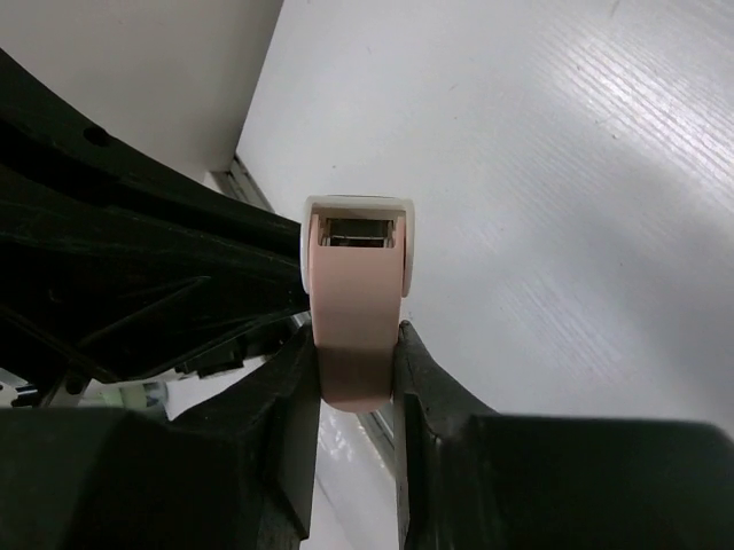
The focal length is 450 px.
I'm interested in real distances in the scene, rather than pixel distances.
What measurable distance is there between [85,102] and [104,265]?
55.6 cm

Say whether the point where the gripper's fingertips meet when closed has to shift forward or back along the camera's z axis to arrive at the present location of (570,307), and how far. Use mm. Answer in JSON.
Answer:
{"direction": "forward", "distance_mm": 179}

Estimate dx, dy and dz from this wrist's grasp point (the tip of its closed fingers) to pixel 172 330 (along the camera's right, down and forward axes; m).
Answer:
(-0.063, 0.001, 0.001)

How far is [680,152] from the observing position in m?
0.270

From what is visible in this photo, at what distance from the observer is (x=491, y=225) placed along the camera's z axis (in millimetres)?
369

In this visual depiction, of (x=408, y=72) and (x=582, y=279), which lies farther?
(x=408, y=72)

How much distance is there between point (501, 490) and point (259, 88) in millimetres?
649

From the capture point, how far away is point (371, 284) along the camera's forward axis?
0.117m

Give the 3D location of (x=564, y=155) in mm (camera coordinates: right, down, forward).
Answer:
(134, -83, 320)

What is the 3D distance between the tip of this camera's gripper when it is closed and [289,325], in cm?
46.9

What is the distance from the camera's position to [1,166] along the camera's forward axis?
0.368 ft

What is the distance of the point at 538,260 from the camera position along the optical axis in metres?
0.343

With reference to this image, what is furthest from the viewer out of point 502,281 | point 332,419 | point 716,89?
point 332,419

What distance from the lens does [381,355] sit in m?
0.126

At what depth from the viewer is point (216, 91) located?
637 mm

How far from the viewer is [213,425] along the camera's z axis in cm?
6.6

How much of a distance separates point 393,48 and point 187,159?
0.413m

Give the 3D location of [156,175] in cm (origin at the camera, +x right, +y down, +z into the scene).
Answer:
(-6.6, -2.9, 13.4)

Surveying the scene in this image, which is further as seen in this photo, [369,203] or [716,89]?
[716,89]

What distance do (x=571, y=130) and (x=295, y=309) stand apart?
10.22 inches

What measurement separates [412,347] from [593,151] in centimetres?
25.6

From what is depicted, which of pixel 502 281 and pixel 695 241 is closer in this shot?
pixel 695 241

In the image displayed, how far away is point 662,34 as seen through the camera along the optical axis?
0.270 m

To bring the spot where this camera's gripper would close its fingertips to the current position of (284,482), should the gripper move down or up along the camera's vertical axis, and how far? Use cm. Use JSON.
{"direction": "down", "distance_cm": 1.9}

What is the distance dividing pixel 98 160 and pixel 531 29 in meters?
0.314

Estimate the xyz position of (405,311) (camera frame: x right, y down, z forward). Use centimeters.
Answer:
(2.8, 3.9, 44.9)

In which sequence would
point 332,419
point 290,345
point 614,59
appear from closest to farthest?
point 290,345, point 614,59, point 332,419
